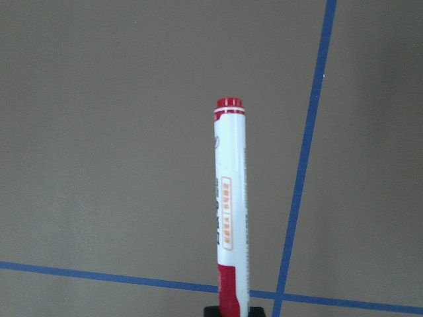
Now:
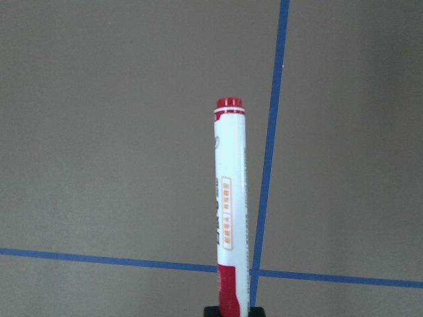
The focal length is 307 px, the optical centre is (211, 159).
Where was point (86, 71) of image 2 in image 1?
[106, 75]
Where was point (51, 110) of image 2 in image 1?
[67, 116]
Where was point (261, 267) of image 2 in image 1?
[286, 291]
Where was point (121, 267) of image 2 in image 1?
[136, 286]
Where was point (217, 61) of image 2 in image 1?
[251, 68]
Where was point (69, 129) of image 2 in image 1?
[86, 137]
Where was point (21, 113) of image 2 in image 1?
[33, 118]
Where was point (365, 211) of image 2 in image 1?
[404, 235]
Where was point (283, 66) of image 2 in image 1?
[324, 76]
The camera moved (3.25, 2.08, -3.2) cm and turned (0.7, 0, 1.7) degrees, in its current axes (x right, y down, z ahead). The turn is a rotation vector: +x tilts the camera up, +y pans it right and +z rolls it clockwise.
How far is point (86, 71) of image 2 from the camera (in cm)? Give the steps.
Same point in image 1: (106, 75)
Lens distortion: small
With the camera's turn undone = (106, 75) rotated by (-0.7, 0, -1.7) degrees = (104, 82)
Parallax in x = 104 - 86 = 18 px
Pixels from centre = 104 - 211 = -107 px
Depth = (focal length * move right - pixels from centre * move ahead) / parallax = (307 * 3.25 - (-107) * (-3.2)) / 18 = (997.75 - 342.4) / 18 = 655.35 / 18 = 36.4 cm
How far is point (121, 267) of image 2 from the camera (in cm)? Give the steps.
Same point in image 1: (136, 286)
Lens distortion: small
With the camera's turn undone = (136, 286) rotated by (-0.7, 0, -1.7) degrees = (139, 293)
Parallax in y = 293 - 267 = 26 px
Pixels from centre = 293 - 159 = 134 px
Depth = (focal length * move down - pixels from centre * move ahead) / parallax = (307 * 2.08 - 134 * (-3.2)) / 26 = (638.56 - (-428.8)) / 26 = 1067.36 / 26 = 41.1 cm
